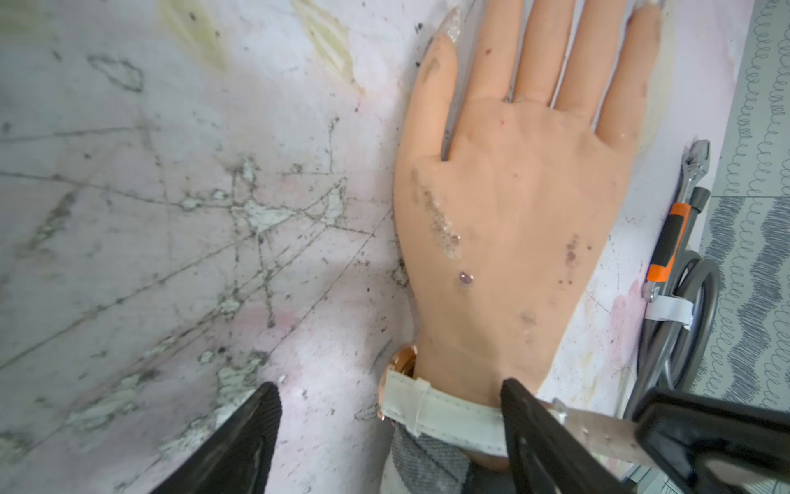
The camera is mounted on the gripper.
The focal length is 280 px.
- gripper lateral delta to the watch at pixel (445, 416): 0.8 inches to the right
